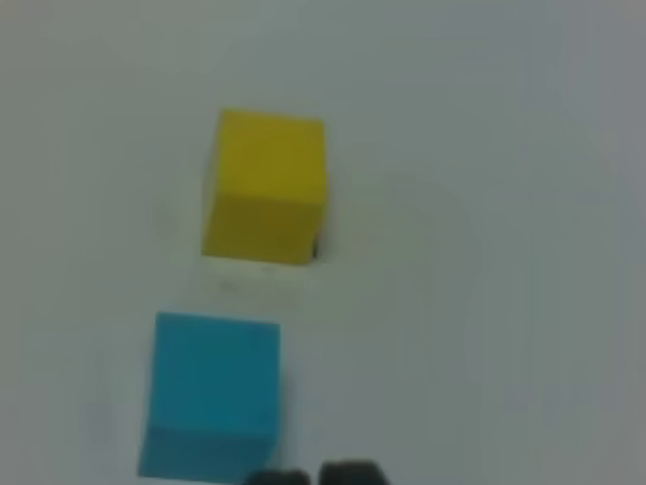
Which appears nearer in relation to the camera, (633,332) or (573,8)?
(633,332)

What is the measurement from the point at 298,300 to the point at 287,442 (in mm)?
60

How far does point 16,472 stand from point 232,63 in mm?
208

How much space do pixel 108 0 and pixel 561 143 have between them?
0.683 ft

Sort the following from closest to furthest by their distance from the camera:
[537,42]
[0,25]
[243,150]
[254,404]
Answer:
[254,404]
[243,150]
[0,25]
[537,42]

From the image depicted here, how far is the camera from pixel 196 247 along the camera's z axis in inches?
17.10

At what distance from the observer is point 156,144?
1.510 feet

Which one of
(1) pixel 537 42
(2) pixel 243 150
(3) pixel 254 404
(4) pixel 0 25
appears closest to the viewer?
(3) pixel 254 404

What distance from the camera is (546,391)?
43.1 centimetres

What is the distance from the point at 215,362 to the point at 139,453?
45 millimetres

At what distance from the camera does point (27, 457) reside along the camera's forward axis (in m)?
0.369

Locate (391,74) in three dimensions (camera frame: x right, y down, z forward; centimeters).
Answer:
(3.0, -7.5, 51.5)

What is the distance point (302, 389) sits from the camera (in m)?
0.408

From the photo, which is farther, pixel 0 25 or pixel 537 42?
pixel 537 42

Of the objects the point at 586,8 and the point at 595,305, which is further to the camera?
the point at 586,8

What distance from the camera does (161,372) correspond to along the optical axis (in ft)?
1.165

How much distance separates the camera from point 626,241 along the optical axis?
48.5cm

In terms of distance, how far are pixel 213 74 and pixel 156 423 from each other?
0.191 m

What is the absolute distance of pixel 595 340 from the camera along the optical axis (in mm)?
451

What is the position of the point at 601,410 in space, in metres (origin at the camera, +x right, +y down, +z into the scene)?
(0.102, 0.062, 0.432)

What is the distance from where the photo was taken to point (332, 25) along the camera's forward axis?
525 mm

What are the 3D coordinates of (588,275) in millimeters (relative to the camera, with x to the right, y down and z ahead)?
(106, 13, 470)

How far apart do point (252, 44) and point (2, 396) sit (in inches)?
7.97
